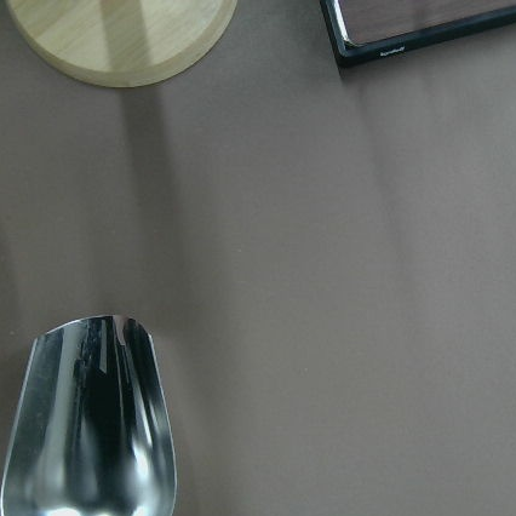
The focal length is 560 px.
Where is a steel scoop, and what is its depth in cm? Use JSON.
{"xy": [89, 481], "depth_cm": 31.8}
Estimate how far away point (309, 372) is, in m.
0.350
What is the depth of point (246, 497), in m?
0.347
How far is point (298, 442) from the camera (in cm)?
34.9
